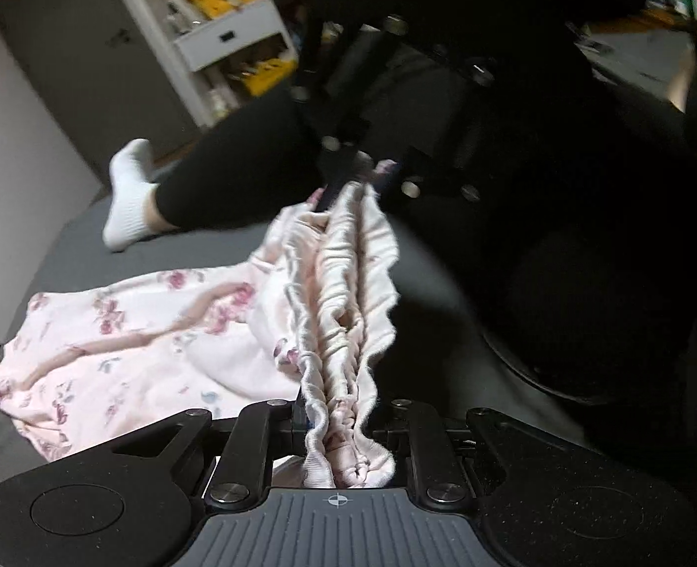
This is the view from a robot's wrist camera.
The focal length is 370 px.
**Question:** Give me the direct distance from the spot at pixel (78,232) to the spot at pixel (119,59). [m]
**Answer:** About 1.8 metres.

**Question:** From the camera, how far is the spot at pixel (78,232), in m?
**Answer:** The camera is 0.7 metres from the spot at pixel (78,232).

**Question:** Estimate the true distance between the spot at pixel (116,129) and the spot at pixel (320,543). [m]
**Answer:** Close to 2.7 metres.

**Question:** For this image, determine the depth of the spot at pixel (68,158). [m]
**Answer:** The camera is 1.9 metres from the spot at pixel (68,158).

